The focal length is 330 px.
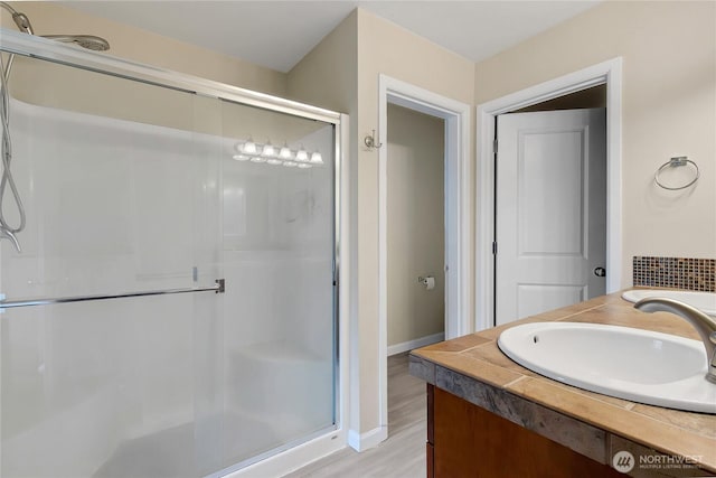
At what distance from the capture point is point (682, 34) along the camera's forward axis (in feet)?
5.05

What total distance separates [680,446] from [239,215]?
173 cm

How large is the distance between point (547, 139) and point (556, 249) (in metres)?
0.75

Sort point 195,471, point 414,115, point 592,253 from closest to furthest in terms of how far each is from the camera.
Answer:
point 195,471, point 592,253, point 414,115

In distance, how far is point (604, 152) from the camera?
6.84 ft

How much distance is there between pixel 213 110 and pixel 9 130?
0.78 metres

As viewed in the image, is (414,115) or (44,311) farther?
(414,115)

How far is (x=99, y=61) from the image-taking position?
1.33m

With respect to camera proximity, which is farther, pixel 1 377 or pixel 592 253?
pixel 592 253

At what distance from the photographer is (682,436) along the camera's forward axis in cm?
41

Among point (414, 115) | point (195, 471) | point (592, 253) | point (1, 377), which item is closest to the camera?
point (1, 377)

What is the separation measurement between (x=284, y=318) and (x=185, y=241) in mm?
680

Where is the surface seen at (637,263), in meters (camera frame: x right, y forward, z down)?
(1.43, 1.68, 0.13)

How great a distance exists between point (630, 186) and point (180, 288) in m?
2.37

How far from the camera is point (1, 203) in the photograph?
1.29 m

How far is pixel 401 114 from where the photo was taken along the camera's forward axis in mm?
3230

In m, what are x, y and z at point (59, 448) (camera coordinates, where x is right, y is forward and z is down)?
(-1.31, 1.44, 0.92)

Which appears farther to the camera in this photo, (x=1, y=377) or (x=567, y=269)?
(x=567, y=269)

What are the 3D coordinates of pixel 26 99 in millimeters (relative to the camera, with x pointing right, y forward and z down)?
(-1387, 1364, -585)

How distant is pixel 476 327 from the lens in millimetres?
2367

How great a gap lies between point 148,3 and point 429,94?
5.59 ft

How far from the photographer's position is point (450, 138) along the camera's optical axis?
7.80 feet

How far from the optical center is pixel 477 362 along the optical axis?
2.19ft
